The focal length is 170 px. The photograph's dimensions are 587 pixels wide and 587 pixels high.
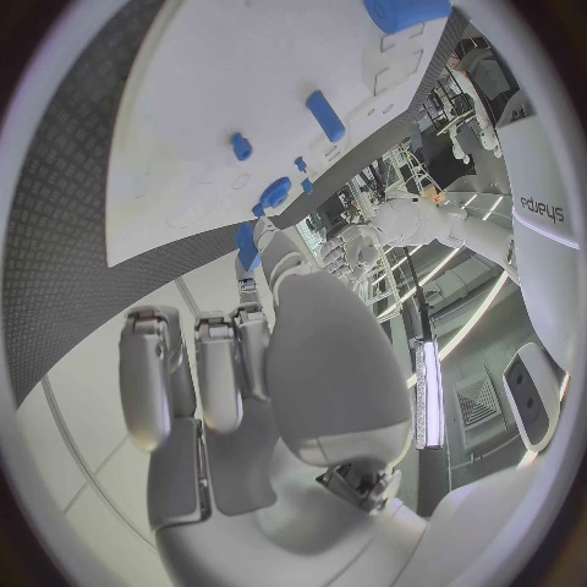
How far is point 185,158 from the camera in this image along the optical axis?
0.307 feet

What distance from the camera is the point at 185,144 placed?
82 millimetres

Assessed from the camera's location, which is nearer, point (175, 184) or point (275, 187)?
point (175, 184)

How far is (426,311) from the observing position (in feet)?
2.057

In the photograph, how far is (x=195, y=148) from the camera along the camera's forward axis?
92 mm

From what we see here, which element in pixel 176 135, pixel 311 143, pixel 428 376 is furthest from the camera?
pixel 428 376

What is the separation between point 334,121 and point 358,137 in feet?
0.738

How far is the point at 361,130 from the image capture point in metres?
0.225

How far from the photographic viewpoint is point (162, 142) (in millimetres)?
67

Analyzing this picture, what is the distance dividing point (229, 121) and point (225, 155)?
3.7cm

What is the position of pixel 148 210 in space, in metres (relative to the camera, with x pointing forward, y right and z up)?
(0.107, -0.122, 0.058)

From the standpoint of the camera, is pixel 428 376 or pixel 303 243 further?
pixel 303 243

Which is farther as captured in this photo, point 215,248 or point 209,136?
point 215,248

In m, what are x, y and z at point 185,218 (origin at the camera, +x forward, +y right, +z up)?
(0.163, -0.119, 0.070)

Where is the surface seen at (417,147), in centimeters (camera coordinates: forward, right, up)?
(137.4, 163.7, 148.0)

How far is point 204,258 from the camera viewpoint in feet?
1.096

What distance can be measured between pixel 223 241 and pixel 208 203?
16.4 cm

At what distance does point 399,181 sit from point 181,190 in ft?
11.505

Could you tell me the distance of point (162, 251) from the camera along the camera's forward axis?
18.0 cm

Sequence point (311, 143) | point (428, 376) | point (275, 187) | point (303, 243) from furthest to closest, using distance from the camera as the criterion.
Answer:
point (303, 243), point (428, 376), point (275, 187), point (311, 143)

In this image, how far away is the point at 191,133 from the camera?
7.8cm

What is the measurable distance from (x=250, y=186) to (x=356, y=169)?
1.668 feet

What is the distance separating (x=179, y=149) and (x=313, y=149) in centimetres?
19.9
